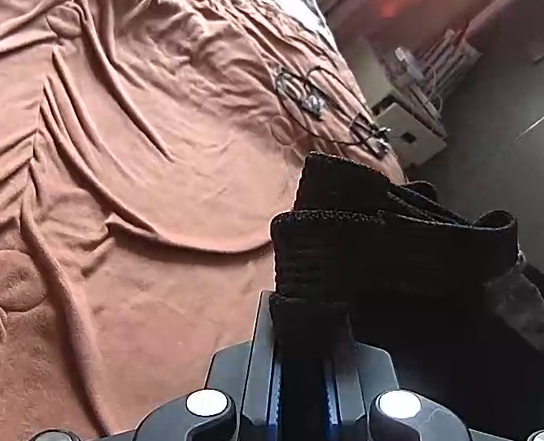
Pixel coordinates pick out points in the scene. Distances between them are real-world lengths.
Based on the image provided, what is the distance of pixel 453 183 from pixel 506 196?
24.5 centimetres

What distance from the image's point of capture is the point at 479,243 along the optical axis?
0.408 feet

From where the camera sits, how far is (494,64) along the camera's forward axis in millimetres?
1951

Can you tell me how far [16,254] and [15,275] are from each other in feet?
0.06

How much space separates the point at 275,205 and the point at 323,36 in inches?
28.58

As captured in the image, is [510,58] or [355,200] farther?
[510,58]

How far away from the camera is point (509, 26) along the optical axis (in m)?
1.94

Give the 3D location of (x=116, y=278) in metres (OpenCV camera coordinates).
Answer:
(-0.135, 0.052, 0.422)

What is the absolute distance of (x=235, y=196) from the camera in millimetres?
617

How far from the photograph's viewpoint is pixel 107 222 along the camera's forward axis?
0.44 meters

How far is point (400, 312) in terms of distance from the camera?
128 mm

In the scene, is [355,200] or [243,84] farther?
[243,84]

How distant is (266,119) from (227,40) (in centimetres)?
15.0

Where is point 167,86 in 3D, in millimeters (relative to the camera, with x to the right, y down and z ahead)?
(-141, -176, 642)

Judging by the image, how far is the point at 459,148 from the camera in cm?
198.1

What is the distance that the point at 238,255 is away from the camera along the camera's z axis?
1.821 feet

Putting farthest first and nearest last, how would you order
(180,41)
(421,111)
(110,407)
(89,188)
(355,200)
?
(421,111)
(180,41)
(89,188)
(110,407)
(355,200)

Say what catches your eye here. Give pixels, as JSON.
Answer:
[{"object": "ribbed band", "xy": [400, 237]}]
